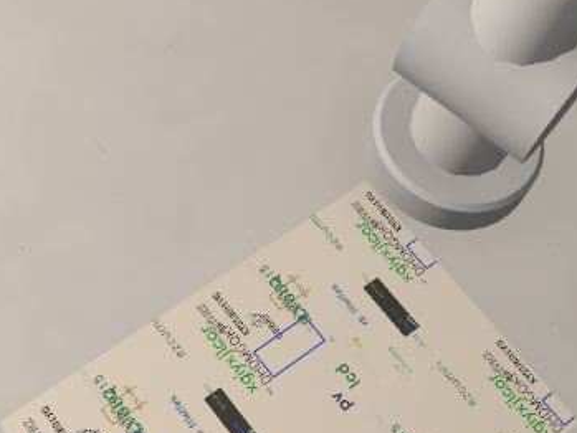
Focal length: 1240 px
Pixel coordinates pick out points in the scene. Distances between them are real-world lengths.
The spot at (397, 344) lies at a distance from the spot at (205, 9) of about 28.5 cm.
The straight-line distance between the spot at (182, 342) and the spot at (572, 271) is 27.1 cm.
The camera depth at the spot at (205, 9) is 90.4 cm.
